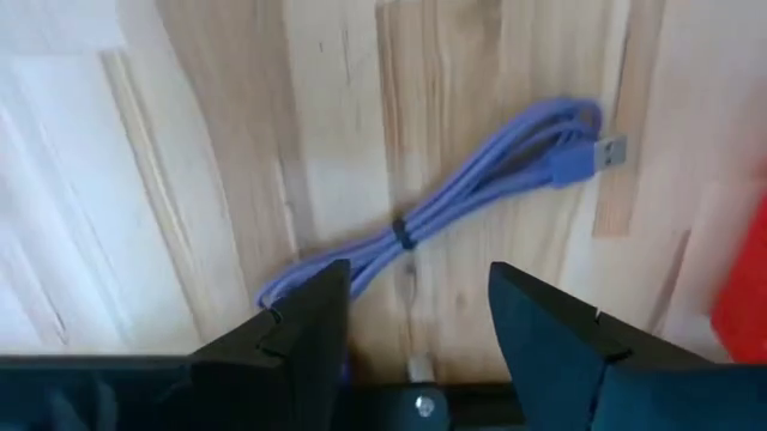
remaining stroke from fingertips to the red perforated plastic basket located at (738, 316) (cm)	5.3
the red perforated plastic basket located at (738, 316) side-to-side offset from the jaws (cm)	right: 15.0
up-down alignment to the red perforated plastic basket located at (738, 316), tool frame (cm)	down: 4.6
